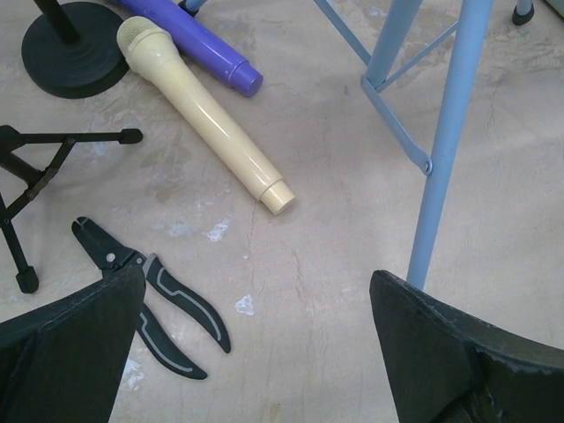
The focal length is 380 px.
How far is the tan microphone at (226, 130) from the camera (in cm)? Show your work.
True span ≈ 23.1 cm
Edges: (123, 23), (292, 200)
Span in pixels = sqrt((292 - 123)^2 + (200 - 23)^2) = 245 px
Distance = focal length * true span / span in pixels = 380 * 23.1 / 245 = 35.8 cm
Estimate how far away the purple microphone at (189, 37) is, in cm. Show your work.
True span ≈ 3.2 cm
Edges: (180, 50), (199, 24)
Span in pixels = sqrt((199 - 180)^2 + (50 - 24)^2) = 32 px
Distance = focal length * true span / span in pixels = 380 * 3.2 / 32 = 38.0 cm
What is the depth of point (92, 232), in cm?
33.4
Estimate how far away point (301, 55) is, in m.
0.400
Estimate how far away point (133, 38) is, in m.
0.350
